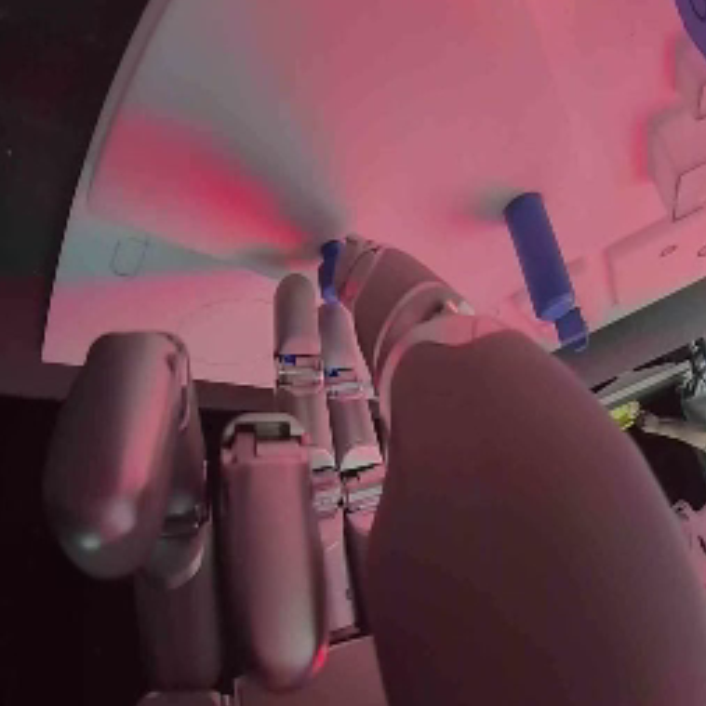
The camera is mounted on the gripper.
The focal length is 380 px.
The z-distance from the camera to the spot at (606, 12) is eight centimetres.
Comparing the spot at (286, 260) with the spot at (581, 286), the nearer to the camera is the spot at (286, 260).
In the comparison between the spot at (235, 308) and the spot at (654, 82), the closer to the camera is the spot at (654, 82).
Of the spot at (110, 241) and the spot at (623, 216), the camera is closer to the spot at (110, 241).
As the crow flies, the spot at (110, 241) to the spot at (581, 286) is twenty-six centimetres.
